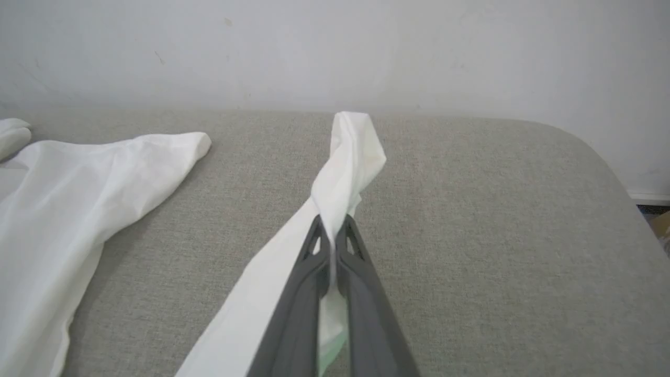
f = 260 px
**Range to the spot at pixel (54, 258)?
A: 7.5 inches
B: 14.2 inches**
A

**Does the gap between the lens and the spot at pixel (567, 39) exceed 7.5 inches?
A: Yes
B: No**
A

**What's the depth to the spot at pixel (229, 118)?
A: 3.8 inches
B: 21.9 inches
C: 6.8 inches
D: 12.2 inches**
D

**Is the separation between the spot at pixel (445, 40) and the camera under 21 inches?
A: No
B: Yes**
B

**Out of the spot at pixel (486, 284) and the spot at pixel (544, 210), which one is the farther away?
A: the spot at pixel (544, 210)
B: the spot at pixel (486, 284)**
A

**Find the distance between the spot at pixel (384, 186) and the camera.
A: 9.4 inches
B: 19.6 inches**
A

